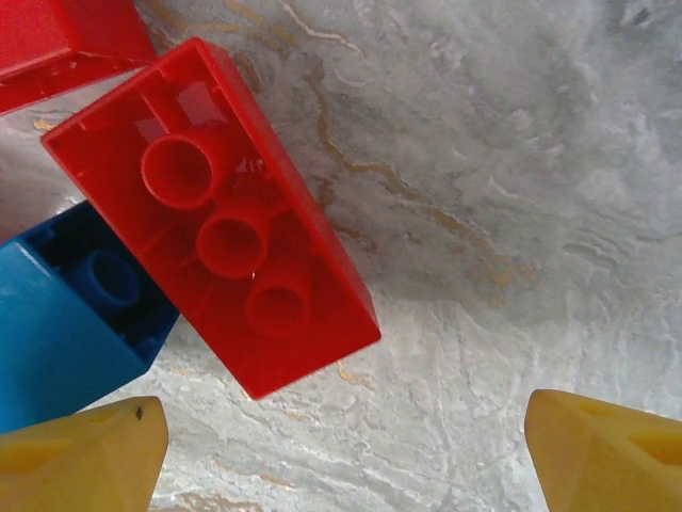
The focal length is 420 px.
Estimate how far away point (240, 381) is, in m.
0.087
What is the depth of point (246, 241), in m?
0.081
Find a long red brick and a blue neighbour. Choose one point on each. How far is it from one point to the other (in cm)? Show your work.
Long red brick: at (213, 213), depth ≈ 7.7 cm
Blue neighbour: at (60, 319), depth ≈ 7.0 cm
Difference in the image plane ≈ 3.1 cm
Depth difference = 7.7 − 7.0 = 0.7 cm
Straight-line distance = √(difference in the image plane² + depth difference²) = √(3.1² + 0.7²) = 3.2 cm
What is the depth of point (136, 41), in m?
0.077
